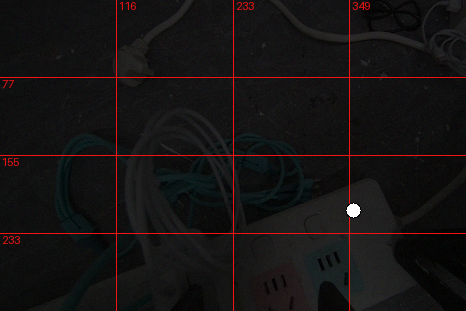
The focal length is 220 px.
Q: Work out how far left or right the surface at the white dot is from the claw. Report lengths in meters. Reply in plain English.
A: To line the gripper up with the surface at the white dot, it needs to move 0.071 metres right.
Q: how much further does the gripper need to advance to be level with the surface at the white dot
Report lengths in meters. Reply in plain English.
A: The remaining forward travel before the fingers are even with the surface at the white dot is 0.073 metres.
